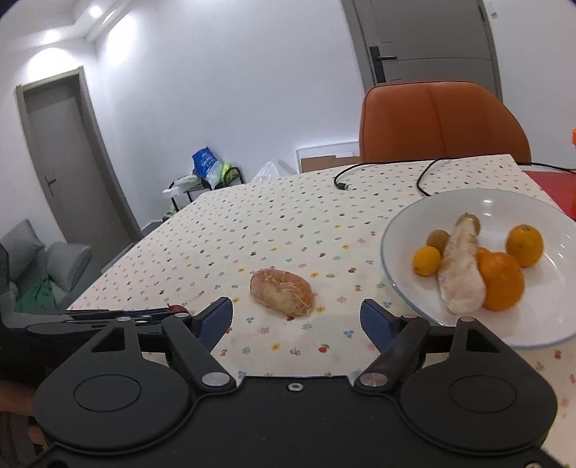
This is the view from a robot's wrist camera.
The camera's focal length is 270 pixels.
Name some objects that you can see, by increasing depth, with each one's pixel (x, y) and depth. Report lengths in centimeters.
1. orange fruit: [503, 276]; 13.9 cm
2. pale raw chicken piece: [462, 288]; 15.0 cm
3. small yellow fruit: [426, 261]; 19.8 cm
4. brown kiwi: [438, 239]; 21.1 cm
5. brown sausage: [287, 293]; 22.5 cm
6. brown leather chair: [426, 120]; 55.5 cm
7. gray door: [403, 40]; 115.2 cm
8. white plastic bag: [270, 171]; 170.7 cm
9. blue plastic bag: [206, 165]; 184.4 cm

